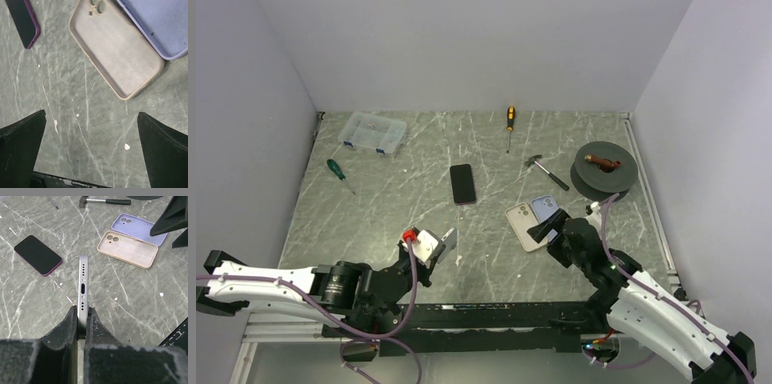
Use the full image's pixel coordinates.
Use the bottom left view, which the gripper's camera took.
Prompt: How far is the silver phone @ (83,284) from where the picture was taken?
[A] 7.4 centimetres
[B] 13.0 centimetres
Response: B

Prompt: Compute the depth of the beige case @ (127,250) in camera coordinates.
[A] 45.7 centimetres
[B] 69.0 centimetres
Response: A

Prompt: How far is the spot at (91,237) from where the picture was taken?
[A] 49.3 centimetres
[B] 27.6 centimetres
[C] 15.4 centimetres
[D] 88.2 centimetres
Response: A

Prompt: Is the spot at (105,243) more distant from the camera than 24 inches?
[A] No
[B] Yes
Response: A

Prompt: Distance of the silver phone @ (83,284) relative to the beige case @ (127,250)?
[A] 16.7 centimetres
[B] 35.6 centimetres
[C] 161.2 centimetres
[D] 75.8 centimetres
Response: B

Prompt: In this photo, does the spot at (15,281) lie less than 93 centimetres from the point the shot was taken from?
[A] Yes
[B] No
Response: A

